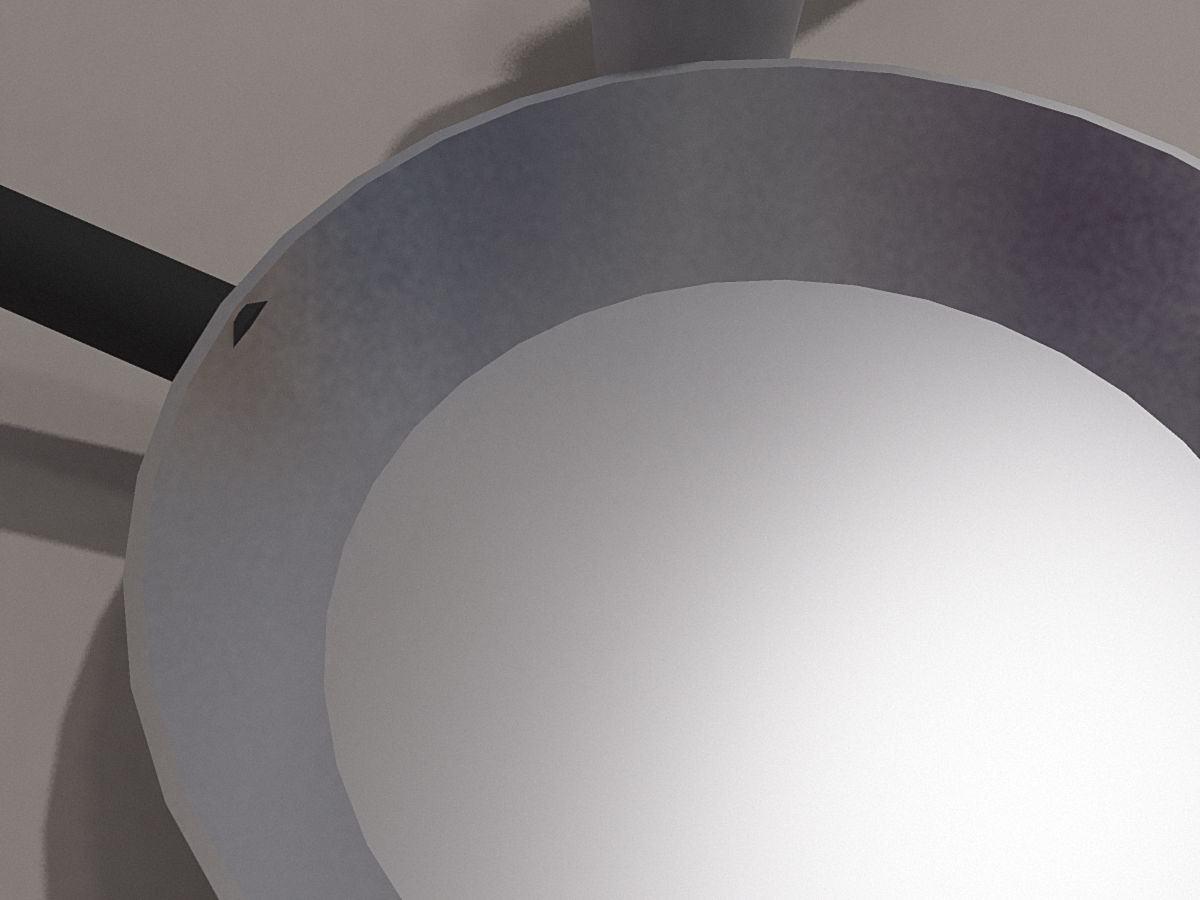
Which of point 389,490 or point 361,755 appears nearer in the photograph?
point 361,755

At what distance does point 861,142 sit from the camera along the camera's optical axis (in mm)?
339

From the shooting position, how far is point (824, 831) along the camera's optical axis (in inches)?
10.37

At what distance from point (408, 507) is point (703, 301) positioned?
0.281ft

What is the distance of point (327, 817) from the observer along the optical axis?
25.4cm

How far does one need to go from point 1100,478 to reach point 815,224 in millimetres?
84

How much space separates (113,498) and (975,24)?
26.3cm

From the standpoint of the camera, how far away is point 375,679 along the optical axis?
0.281 metres

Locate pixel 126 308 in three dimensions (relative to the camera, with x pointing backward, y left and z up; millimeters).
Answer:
(-284, 88, 26)

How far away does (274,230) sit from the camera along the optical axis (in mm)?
364

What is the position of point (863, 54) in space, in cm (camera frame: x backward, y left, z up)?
(-41.2, -7.1, 10.6)

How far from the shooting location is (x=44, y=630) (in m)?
0.291

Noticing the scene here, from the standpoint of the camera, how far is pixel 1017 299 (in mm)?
339

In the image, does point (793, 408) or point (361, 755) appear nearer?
point (361, 755)

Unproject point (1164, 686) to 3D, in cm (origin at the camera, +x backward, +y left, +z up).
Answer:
(-28.3, -10.4, -4.4)

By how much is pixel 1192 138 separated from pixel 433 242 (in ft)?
0.667

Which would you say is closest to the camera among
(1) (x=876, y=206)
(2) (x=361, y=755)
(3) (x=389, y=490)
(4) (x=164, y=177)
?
(2) (x=361, y=755)

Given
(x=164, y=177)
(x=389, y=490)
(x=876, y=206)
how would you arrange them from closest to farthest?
1. (x=389, y=490)
2. (x=876, y=206)
3. (x=164, y=177)

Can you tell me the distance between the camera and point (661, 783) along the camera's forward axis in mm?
269

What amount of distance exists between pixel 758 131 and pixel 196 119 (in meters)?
0.147

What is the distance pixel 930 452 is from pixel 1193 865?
0.096 metres

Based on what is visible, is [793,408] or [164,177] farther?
[164,177]

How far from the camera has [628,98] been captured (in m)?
0.331
